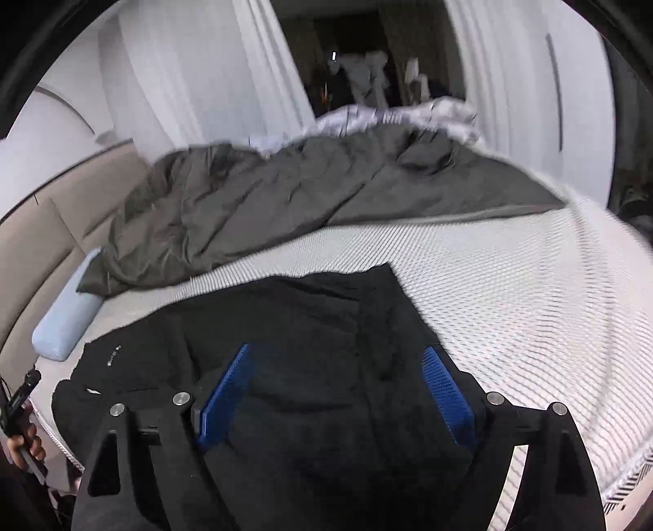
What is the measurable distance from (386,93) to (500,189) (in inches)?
133.42

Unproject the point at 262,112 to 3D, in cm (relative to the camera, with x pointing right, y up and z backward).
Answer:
(-48.9, 113.7, -138.6)

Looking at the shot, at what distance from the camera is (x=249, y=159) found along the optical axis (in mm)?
764

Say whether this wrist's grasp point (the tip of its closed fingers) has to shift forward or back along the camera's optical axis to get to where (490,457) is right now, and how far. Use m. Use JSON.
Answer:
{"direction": "back", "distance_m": 0.086}

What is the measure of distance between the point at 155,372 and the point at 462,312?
0.473 meters

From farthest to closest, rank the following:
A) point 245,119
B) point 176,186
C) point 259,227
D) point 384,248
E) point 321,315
point 245,119
point 176,186
point 259,227
point 384,248
point 321,315

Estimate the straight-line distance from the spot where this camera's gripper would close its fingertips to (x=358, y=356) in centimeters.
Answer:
16.3

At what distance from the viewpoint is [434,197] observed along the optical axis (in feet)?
1.569

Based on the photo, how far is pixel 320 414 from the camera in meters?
0.233

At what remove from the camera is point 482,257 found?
14.22 inches

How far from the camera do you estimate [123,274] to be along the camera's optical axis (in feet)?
2.069

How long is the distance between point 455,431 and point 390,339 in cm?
22.0

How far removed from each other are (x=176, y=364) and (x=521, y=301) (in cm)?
52.1

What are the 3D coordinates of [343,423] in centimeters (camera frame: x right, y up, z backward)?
(1.0, -14.2, -22.0)

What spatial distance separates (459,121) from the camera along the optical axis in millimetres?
1025

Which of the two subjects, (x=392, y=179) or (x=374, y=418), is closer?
(x=374, y=418)

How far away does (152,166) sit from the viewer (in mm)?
821

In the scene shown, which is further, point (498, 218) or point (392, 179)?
point (392, 179)

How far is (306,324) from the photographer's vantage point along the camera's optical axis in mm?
345

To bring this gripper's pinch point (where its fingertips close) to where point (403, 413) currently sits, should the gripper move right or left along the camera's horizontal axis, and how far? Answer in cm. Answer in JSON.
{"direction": "right", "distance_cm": 6.5}

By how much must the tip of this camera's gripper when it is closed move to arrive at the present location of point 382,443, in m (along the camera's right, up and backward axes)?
(0.043, -0.114, -0.063)

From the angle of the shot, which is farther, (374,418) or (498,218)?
(498,218)

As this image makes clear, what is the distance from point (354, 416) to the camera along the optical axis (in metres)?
0.224

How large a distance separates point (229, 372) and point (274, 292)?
33.6cm

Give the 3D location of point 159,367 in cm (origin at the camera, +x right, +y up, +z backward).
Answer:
(-28.8, -14.4, -32.3)

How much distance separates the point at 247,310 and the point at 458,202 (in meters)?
0.459

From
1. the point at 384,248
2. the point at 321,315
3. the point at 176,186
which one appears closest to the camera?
the point at 321,315
